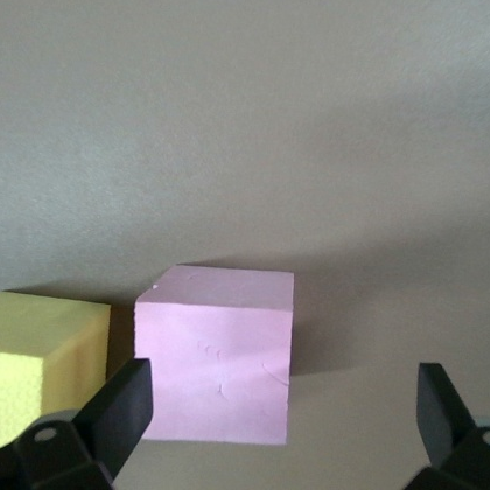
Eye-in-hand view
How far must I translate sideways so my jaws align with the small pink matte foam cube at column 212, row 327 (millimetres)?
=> left 30 mm
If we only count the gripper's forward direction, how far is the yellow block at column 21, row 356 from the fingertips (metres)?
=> 0.014 m
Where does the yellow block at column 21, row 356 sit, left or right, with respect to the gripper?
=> left
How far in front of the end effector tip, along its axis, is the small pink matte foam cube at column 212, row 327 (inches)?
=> 0.8 in
